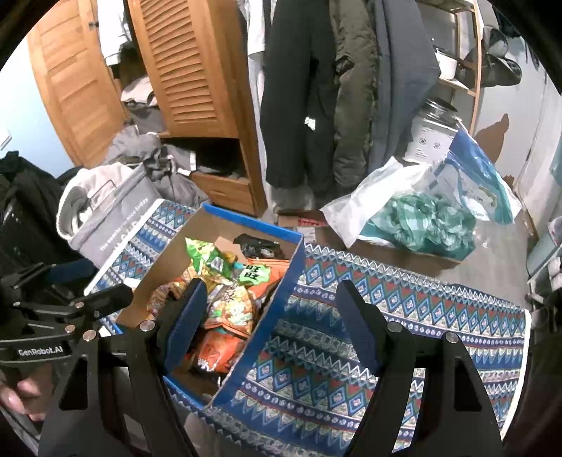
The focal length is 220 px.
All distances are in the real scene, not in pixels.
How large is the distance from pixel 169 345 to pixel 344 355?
33.5cm

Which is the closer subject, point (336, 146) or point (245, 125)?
point (336, 146)

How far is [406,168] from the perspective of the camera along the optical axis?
51.4cm

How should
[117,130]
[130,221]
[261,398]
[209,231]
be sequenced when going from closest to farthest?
1. [261,398]
2. [209,231]
3. [130,221]
4. [117,130]

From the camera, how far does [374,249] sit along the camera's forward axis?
20.07 inches

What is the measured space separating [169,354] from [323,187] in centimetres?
59.4

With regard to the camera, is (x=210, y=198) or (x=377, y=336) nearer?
(x=377, y=336)

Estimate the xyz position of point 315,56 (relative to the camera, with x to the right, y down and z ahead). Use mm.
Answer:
(102, -407, 391)

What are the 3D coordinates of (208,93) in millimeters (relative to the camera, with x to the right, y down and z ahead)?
(-213, -448, 606)

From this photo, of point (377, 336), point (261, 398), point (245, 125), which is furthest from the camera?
point (245, 125)

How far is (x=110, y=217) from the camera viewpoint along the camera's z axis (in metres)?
0.51

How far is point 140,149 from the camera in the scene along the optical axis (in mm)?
746

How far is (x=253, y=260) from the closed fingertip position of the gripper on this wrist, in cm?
26.1

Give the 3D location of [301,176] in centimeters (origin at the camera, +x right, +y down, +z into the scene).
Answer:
(8.6, -14.9, 61.5)

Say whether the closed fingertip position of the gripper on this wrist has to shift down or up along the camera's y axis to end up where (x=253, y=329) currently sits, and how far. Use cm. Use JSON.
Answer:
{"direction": "down", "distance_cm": 10.0}

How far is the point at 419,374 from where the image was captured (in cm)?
25.6

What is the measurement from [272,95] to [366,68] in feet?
0.83

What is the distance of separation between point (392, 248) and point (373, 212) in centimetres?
11.0

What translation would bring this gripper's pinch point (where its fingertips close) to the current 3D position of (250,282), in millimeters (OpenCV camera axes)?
(-33, 46, 187)

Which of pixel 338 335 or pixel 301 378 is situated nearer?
pixel 301 378

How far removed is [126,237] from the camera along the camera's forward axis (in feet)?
1.81

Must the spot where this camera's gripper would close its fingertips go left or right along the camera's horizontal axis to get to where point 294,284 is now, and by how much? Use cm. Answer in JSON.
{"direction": "right", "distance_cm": 4.0}

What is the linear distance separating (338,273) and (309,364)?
17.8 centimetres

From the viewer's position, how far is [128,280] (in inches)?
18.32

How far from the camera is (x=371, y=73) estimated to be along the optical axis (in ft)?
1.08

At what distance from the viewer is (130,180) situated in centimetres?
55.0

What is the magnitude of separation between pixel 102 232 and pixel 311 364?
0.64 m
